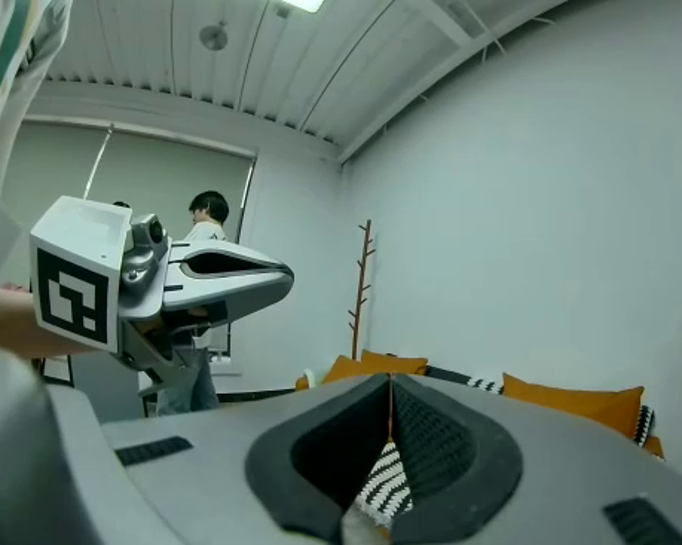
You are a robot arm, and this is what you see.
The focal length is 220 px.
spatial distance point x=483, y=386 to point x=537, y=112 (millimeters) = 1392
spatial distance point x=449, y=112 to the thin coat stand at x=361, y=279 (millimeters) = 1363
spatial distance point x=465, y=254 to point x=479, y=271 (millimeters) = 121
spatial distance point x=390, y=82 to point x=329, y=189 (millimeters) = 1209
